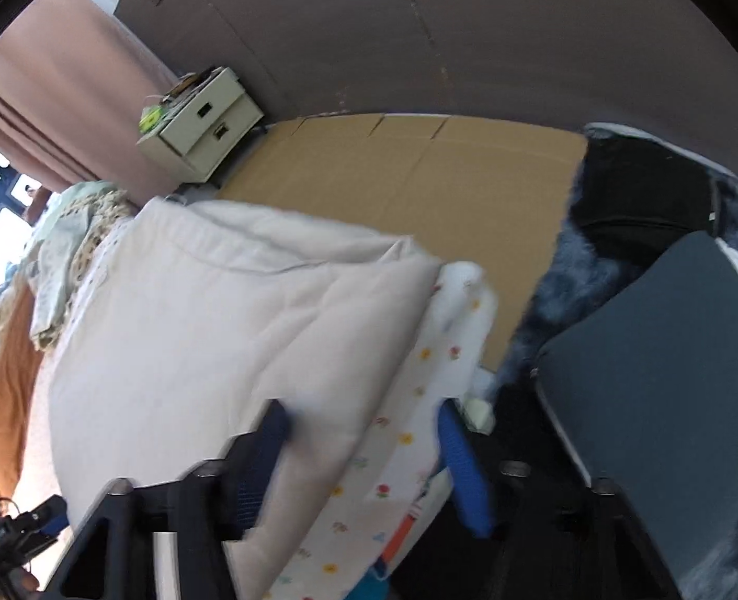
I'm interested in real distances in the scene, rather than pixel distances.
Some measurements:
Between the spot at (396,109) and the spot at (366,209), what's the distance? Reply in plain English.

That's roughly 439 mm.

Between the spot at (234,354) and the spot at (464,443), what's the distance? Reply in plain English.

That's roughly 112 mm.

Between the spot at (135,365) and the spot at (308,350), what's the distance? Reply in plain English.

That's roughly 149 mm.

